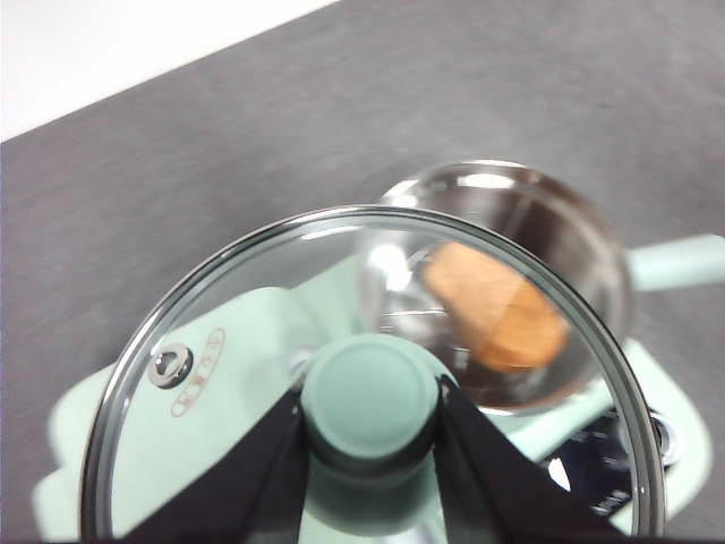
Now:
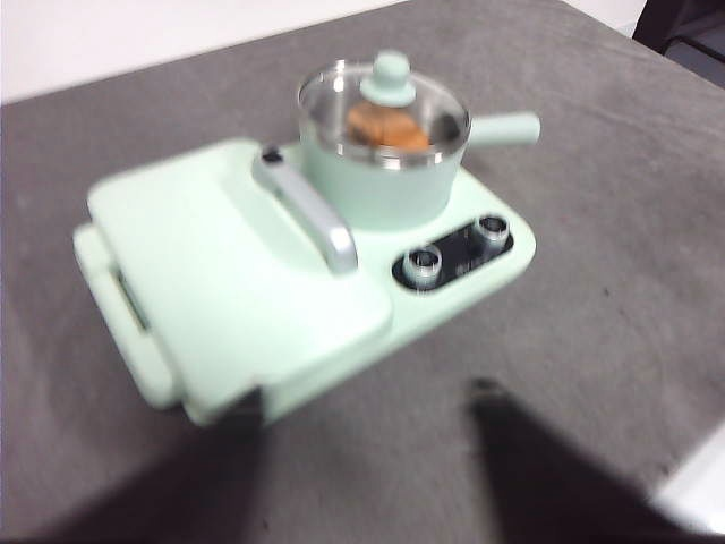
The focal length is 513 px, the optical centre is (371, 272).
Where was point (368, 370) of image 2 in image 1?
out of view
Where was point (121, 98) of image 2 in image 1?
[115, 150]
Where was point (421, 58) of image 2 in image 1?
[518, 45]
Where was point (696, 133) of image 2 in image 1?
out of view
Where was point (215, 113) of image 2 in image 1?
[238, 171]
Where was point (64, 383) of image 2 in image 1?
out of view
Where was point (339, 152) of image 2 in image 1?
hidden
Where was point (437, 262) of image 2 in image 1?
hidden
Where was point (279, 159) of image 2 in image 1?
hidden
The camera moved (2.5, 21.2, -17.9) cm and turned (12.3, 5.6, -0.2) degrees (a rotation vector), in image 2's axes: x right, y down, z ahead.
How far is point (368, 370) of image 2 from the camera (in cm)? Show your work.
Match in image 1: out of view, so can't triangulate
Depth by eye ≈ 45.5 cm
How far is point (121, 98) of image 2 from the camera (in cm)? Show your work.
Match in image 1: (115, 150)
Lens distortion: small
Corrected for the turn = (115, 150) rotated by (-12.3, -5.6, 0.2) degrees = (58, 258)
Shift in y = 258 - 98 = 160 px
Pixels from centre = 258 - 272 = -14 px
Depth = (focal length * move down - pixels from centre * move ahead) / shift = (513 * 21.2 - (-14) * (-17.9)) / 160 = (10875.6 - 250.6) / 160 = 10625 / 160 = 66.4 cm
